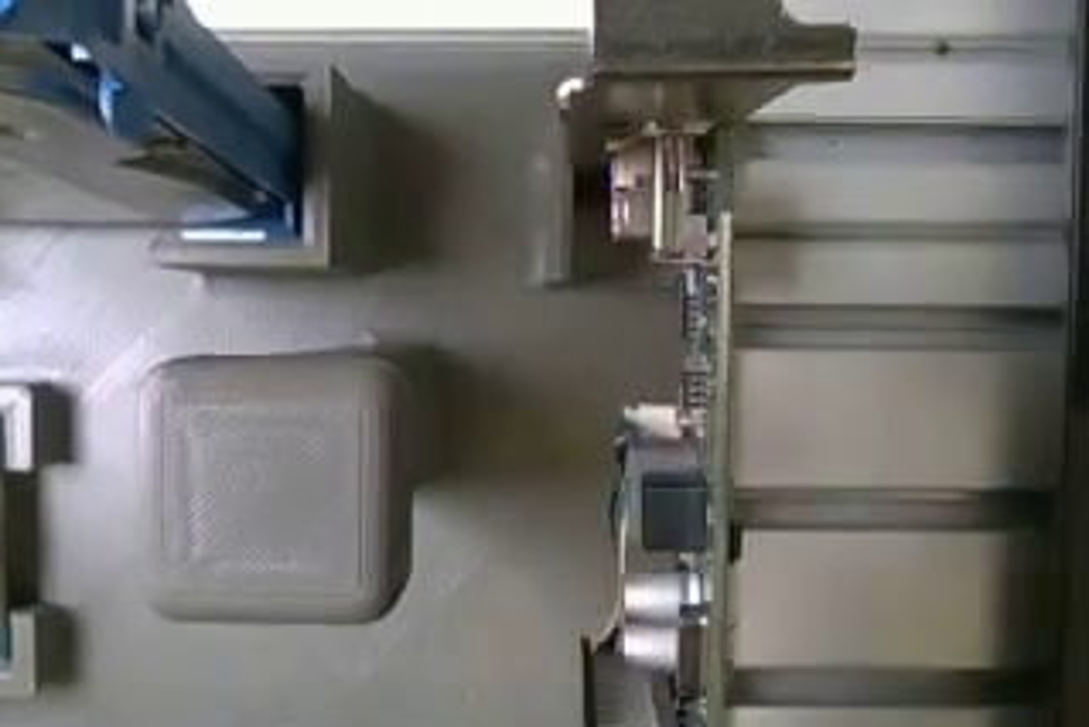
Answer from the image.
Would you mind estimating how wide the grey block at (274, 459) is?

approximately 2.8 centimetres

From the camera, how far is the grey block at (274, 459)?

approximately 14.3 centimetres

